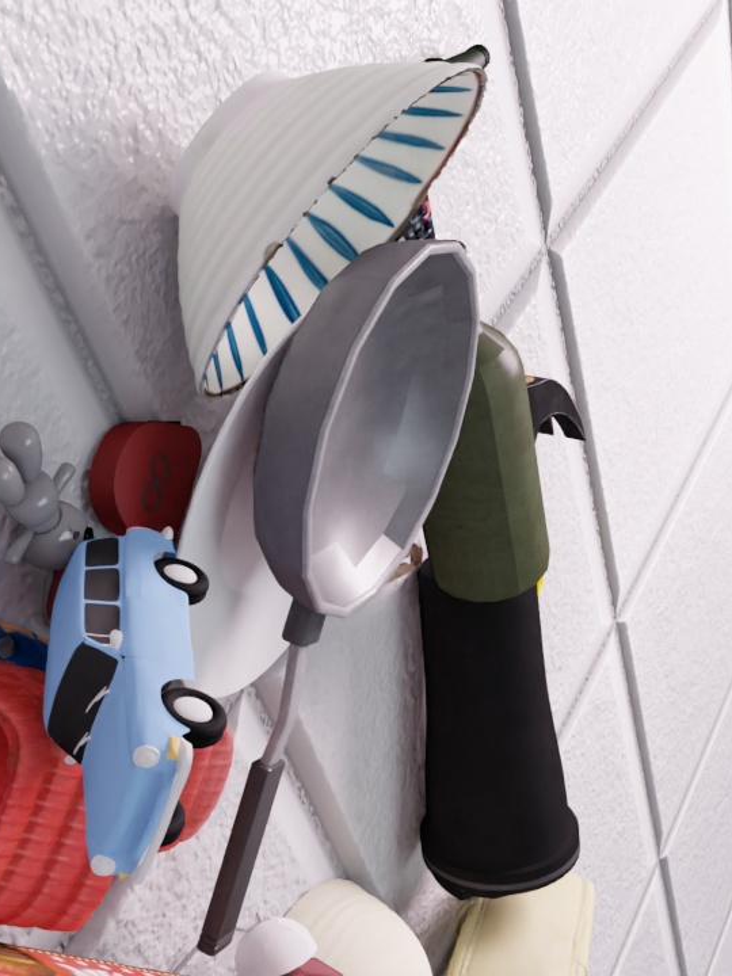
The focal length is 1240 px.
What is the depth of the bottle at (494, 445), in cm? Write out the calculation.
Opposite edges: (481, 322), (515, 596)
Real span across the view ≈ 15.4 cm
Span in pixels = √((515 - 481)² + (596 - 322)²) = 276 px
Distance = focal length · real span / span in pixels = 1240 · 15.4 / 276 = 69.2 cm
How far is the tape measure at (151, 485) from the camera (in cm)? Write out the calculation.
Opposite edges: (175, 421), (176, 536)
Real span across the view ≈ 5.0 cm
Span in pixels = √((176 - 175)² + (536 - 421)²) = 115 px
Distance = focal length · real span / span in pixels = 1240 · 5.0 / 115 = 53.9 cm
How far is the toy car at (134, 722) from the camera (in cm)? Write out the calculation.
Opposite edges: (87, 539), (134, 872)
Real span across the view ≈ 11.9 cm
Span in pixels = √((134 - 87)² + (872 - 539)²) = 336 px
Distance = focal length · real span / span in pixels = 1240 · 11.9 / 336 = 43.9 cm
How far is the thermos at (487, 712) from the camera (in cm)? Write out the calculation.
Opposite edges: (498, 601), (500, 897)
Real span across the view ≈ 19.2 cm
Span in pixels = √((500 - 498)² + (897 - 601)²) = 296 px
Distance = focal length · real span / span in pixels = 1240 · 19.2 / 296 = 80.4 cm
